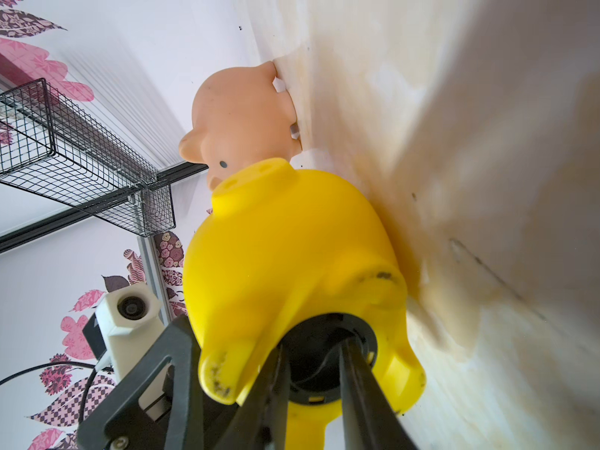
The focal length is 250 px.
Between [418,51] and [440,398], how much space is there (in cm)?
16.6

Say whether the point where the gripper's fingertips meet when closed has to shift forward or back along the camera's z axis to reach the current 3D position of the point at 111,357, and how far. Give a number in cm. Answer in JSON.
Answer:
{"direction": "forward", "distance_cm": 9.2}

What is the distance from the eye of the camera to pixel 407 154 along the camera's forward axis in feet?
0.272

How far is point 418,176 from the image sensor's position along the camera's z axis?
0.267 ft

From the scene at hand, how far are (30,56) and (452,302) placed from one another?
669 millimetres

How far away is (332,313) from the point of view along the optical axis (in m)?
0.099

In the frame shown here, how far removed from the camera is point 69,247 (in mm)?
735

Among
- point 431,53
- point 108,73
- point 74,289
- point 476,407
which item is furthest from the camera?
point 74,289

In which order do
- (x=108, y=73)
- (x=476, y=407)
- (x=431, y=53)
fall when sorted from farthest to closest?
(x=108, y=73), (x=476, y=407), (x=431, y=53)

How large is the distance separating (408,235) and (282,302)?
5.8cm

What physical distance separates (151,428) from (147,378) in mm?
25

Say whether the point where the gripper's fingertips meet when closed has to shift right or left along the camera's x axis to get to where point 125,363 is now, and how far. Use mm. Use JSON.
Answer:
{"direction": "left", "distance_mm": 126}

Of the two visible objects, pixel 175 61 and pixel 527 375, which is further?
pixel 175 61

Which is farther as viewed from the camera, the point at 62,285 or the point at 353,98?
the point at 62,285

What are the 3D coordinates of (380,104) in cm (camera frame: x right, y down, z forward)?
(2.9, -4.0, 8.7)

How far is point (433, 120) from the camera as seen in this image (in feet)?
0.211

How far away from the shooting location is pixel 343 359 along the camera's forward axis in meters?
0.086

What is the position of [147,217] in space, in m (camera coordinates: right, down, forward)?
(-0.421, -0.020, 0.726)

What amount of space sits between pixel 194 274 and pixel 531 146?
114 millimetres

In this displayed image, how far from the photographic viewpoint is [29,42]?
0.415m

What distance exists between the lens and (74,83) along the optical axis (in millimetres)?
488

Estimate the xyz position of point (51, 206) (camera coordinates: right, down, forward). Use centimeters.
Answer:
(-67.9, -4.8, 72.8)

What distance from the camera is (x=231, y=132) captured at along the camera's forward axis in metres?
0.228

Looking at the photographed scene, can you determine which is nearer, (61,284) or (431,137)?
(431,137)

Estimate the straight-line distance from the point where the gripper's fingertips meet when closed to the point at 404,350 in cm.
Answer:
4.2

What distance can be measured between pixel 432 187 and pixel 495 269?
0.089 ft

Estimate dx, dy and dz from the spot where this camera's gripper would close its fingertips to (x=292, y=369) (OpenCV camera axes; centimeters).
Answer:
(-0.9, 0.6, 0.6)
